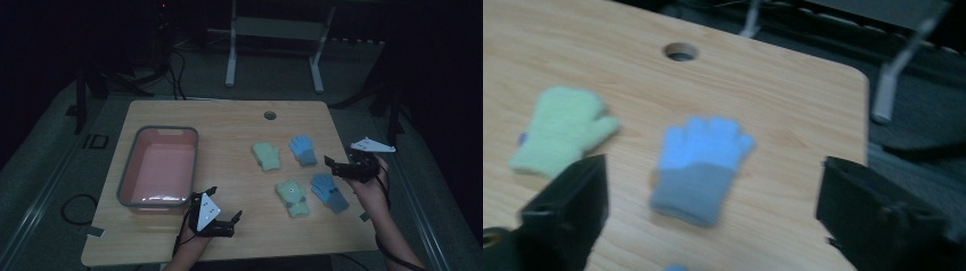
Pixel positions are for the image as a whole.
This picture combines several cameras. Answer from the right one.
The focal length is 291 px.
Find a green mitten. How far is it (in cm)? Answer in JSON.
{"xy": [562, 131], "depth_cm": 26.9}
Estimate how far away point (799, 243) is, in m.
0.24
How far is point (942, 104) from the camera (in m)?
1.35
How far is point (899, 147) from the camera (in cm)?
115.0
